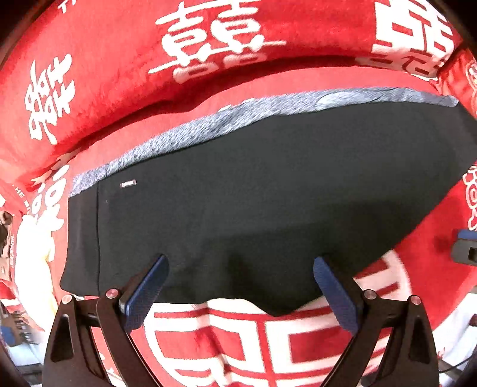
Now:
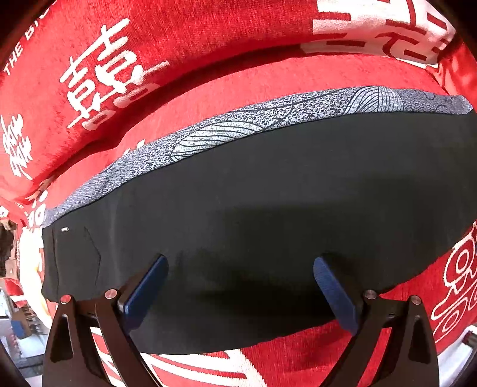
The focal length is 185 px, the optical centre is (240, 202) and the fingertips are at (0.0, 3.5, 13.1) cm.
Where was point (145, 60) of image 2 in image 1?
[267, 34]
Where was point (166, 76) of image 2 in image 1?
[277, 53]
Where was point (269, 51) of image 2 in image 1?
[342, 58]
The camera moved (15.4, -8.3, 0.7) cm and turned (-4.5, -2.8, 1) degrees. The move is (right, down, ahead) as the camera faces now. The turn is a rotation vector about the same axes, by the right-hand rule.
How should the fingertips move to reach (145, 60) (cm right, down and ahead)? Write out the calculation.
Match in image 1: (267, 34)
Lens distortion: too large to triangulate
Depth by eye ≈ 14.6 cm
Right of the camera ≈ -11.1 cm
Down from the camera ≈ -16.7 cm
Offset = (right, down, depth) - fingertips = (-11.1, -16.7, 14.6) - (0.0, 3.5, 13.1) = (-11.1, -20.2, 1.5) cm
Would the fingertips close on that exact spot? no
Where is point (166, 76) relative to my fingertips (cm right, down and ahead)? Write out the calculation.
Match in image 1: (277, 53)
Lens distortion: too large to triangulate
Depth by eye ≈ 17.8 cm
Right of the camera ≈ -9.2 cm
Down from the camera ≈ -15.8 cm
Offset = (right, down, depth) - fingertips = (-9.2, -15.8, 17.8) - (0.0, 3.5, 13.1) = (-9.2, -19.3, 4.7) cm
Would the fingertips close on that exact spot? no
